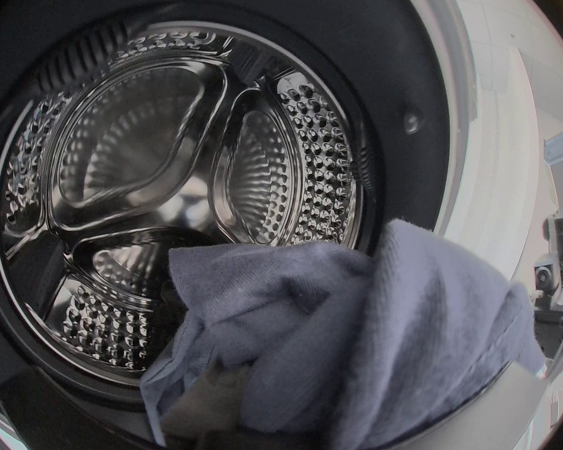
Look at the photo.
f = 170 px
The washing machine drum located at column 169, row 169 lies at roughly 22.3 centimeters from the camera.
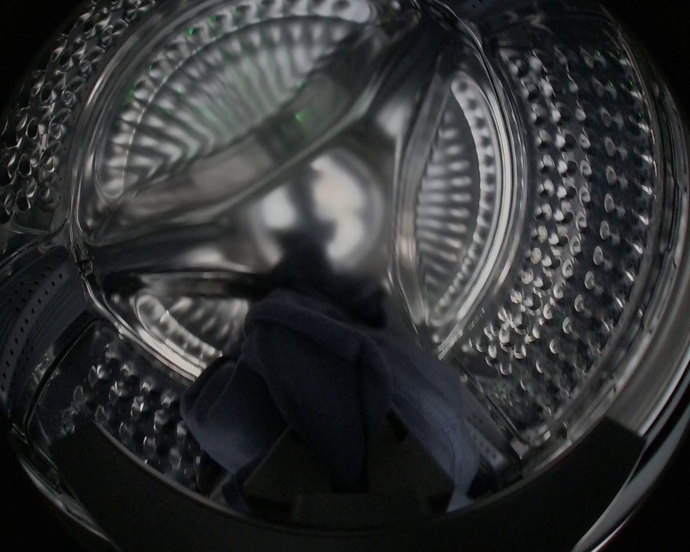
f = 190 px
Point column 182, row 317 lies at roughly 14.5 centimeters from the camera.
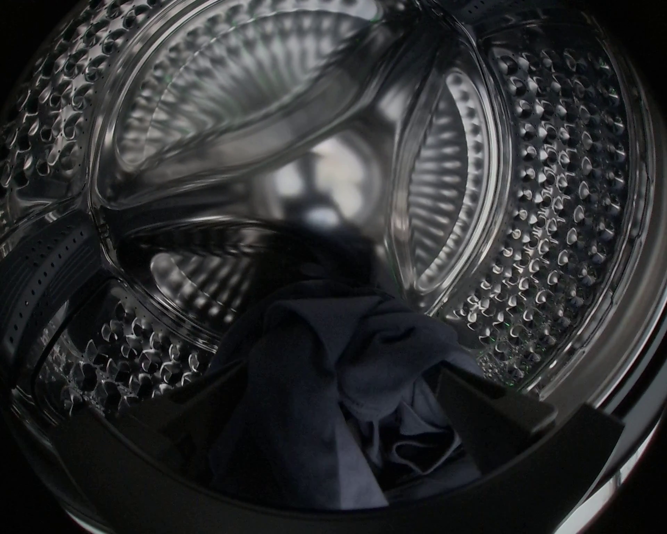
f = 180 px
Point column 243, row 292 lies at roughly 19.9 centimeters from the camera.
